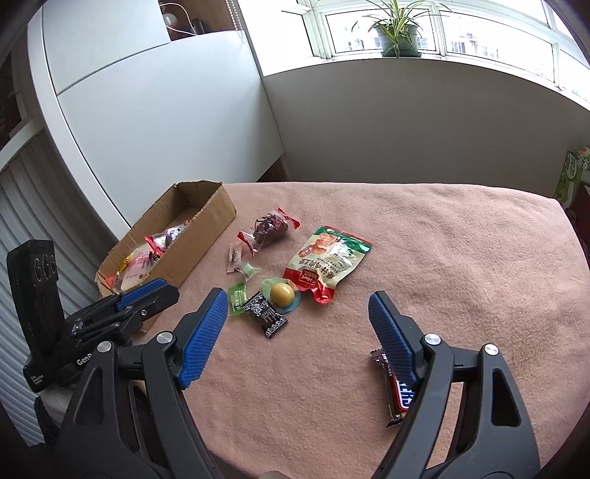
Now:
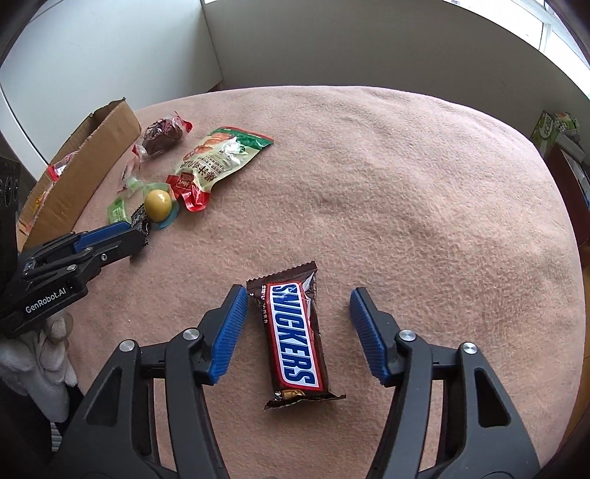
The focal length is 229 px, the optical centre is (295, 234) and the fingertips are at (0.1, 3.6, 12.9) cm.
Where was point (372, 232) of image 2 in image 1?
[446, 313]
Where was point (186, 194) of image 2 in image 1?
[313, 289]
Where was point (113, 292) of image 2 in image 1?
[243, 361]
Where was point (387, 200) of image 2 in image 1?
[454, 291]
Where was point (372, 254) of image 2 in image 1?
[446, 328]
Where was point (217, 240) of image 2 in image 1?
[342, 324]
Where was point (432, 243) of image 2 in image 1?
[481, 317]
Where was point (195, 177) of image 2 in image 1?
[319, 276]
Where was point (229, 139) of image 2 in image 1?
[338, 242]
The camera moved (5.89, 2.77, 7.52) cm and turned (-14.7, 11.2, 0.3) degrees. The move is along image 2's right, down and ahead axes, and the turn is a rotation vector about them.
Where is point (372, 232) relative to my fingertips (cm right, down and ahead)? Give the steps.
In image 1: (446, 313)
Lens distortion: too large to triangulate
Depth ≈ 14.0 cm
Right of the camera ≈ 5.0 cm
Down from the camera ≈ -0.1 cm
Offset = (right, down, depth) − fingertips = (5.0, -0.1, 14.0) − (0.1, 3.6, 12.9) = (4.9, -3.7, 1.1) cm
Would the fingertips close on that exact spot? no
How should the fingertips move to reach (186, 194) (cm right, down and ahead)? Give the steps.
In image 1: (313, 289)
Lens distortion: too large to triangulate
Depth ≈ 16.0 cm
Right of the camera ≈ -8.4 cm
Down from the camera ≈ -3.1 cm
Offset = (right, down, depth) − fingertips = (-8.4, -3.1, 16.0) − (0.1, 3.6, 12.9) = (-8.5, -6.7, 3.1) cm
Would the fingertips close on that exact spot? no
